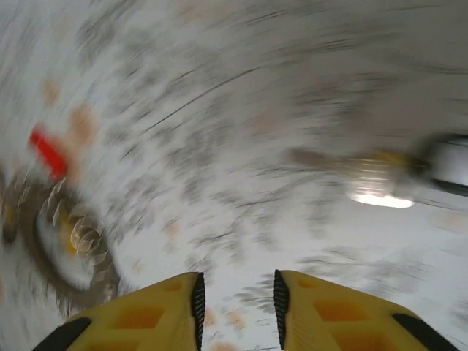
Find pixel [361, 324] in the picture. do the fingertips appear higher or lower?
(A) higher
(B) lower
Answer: A
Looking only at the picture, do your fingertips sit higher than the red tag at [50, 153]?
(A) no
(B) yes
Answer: A
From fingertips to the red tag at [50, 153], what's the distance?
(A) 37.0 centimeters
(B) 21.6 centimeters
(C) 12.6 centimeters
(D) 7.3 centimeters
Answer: B
